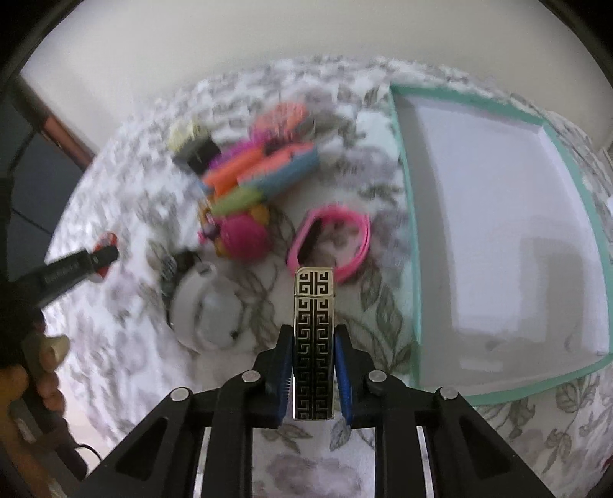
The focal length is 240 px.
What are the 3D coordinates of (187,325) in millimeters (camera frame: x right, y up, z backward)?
(-73, -33, -123)

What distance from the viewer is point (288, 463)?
0.123 metres

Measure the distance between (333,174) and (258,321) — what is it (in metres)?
0.135

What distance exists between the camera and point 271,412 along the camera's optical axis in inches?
2.53

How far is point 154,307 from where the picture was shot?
0.182m

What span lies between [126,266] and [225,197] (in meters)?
0.162

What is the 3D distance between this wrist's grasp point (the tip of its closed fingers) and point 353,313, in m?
0.036

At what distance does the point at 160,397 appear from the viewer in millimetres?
153

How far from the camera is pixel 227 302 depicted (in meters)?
0.155

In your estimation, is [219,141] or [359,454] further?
[219,141]

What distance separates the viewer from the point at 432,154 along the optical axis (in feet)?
0.588

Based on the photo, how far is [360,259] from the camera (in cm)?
14.9

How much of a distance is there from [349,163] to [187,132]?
8.75 inches

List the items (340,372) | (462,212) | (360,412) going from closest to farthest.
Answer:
(360,412), (340,372), (462,212)

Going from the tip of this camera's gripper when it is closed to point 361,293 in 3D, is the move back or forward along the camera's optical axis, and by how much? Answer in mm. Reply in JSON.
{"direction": "forward", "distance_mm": 26}

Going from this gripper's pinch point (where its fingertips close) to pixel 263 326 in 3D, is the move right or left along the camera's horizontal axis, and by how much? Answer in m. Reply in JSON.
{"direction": "left", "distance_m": 0.034}

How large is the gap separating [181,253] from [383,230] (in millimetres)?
162

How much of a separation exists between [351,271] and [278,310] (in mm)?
57

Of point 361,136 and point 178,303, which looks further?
point 361,136

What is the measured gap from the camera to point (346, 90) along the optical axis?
231mm

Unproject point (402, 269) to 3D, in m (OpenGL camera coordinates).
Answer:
(0.063, 0.001, -0.155)

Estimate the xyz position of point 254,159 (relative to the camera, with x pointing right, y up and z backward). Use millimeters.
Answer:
(-48, 94, -181)

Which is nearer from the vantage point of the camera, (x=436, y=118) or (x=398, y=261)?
(x=398, y=261)

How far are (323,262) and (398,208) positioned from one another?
0.240ft

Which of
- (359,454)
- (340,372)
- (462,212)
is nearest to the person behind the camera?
(340,372)

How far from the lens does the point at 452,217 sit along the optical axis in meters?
0.157

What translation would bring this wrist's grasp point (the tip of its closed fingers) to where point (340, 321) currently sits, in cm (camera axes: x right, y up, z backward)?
(1.8, 0.3, -2.3)
